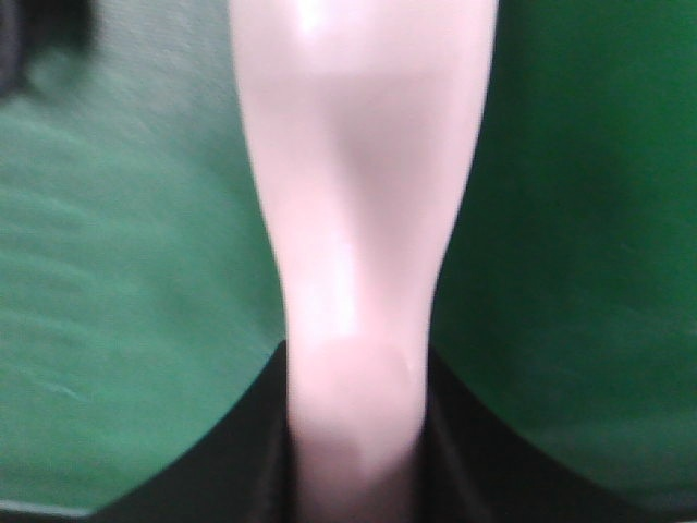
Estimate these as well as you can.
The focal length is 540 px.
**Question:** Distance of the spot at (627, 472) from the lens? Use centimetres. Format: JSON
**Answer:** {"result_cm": 20.8}

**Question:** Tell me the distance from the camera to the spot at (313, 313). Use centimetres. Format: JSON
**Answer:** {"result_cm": 9.3}

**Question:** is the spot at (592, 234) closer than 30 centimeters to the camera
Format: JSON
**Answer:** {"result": true}

